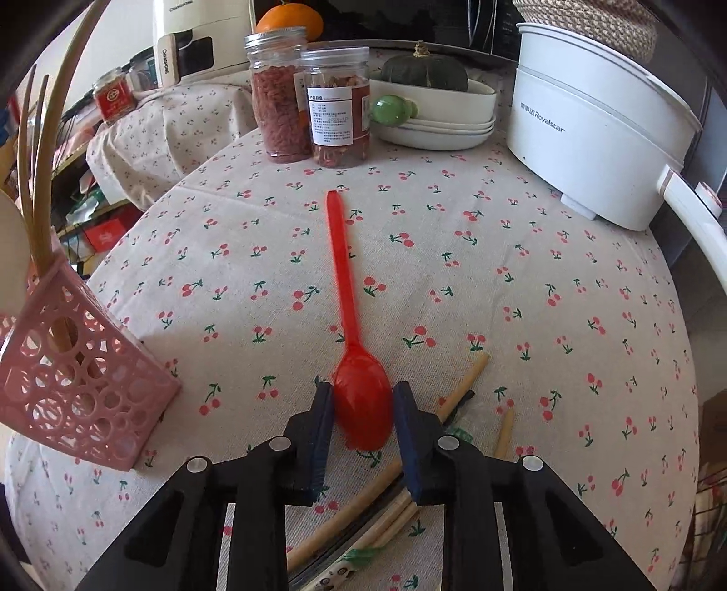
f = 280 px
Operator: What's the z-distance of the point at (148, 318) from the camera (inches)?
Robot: 6.0
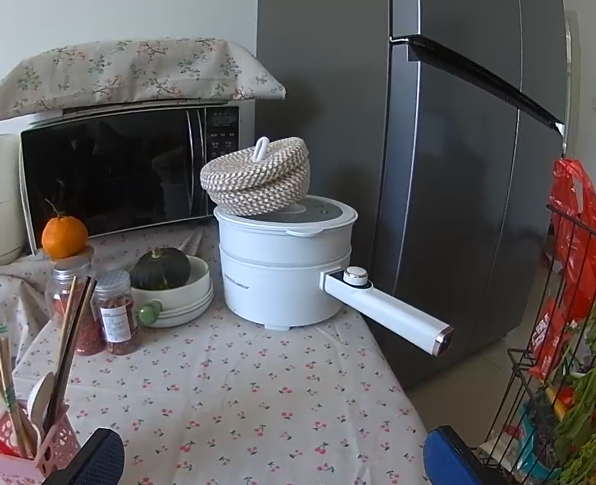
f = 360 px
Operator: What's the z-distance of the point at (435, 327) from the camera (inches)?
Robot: 16.2
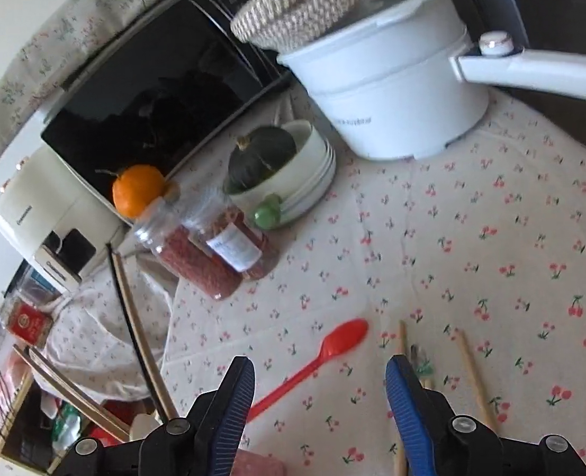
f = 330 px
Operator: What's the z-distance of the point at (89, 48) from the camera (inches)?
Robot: 14.8
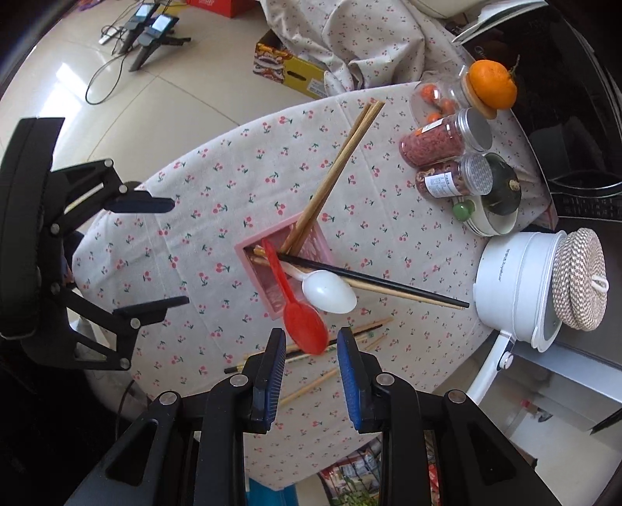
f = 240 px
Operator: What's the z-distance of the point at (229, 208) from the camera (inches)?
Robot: 11.0
